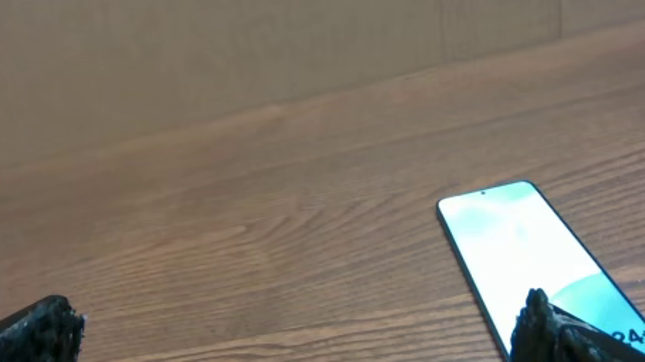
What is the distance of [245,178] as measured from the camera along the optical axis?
480 millimetres

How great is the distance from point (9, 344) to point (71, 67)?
608mm

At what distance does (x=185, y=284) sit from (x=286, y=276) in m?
0.084

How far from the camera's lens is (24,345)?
0.078 meters

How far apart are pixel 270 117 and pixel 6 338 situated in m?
0.532

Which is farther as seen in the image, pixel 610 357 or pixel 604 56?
pixel 604 56

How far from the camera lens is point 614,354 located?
0.074 metres

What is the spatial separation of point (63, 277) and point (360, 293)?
27.3 cm

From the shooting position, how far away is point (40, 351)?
8.3 centimetres

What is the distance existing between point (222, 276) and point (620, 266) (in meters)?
0.272

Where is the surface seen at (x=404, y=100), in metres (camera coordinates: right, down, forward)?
(0.096, -0.096, 0.547)

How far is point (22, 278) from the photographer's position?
1.377 ft

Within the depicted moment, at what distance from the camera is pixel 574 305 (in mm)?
267

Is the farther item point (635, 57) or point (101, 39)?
point (101, 39)

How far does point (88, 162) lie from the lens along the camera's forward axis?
1.985 ft

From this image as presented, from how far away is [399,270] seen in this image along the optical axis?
329 millimetres

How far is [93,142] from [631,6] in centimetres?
73.7

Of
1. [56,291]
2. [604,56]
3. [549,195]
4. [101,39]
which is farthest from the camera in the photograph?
[101,39]

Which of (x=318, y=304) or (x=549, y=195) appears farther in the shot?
(x=549, y=195)

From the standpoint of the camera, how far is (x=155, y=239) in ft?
1.390

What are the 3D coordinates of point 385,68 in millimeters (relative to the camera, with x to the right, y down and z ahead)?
(83, -148, 608)

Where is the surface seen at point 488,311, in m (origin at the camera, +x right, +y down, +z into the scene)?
(0.096, 0.076, 0.278)

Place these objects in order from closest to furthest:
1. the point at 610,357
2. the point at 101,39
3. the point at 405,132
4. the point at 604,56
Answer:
the point at 610,357, the point at 405,132, the point at 604,56, the point at 101,39
